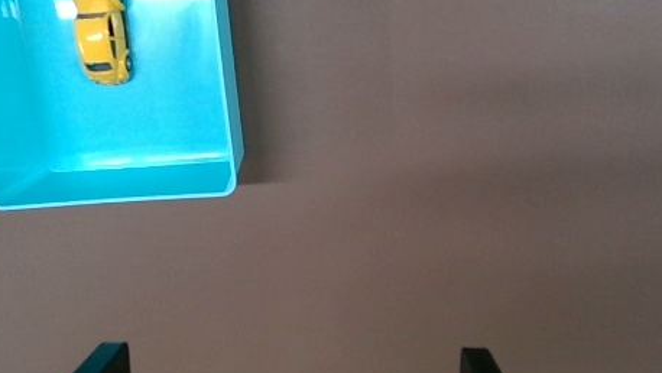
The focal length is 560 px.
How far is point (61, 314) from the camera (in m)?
0.67
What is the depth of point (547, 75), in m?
0.59
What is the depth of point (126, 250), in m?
0.64
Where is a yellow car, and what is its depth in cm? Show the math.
Location: (100, 31)
Edge pixels: (75, 35), (125, 29)
Apparent size = sqrt((125 - 75)^2 + (35 - 29)^2) = 50 px
Actual size: about 4.8 cm
Distance from the camera = focal length * actual size / apparent size = 560 * 4.8 / 50 = 53.8 cm
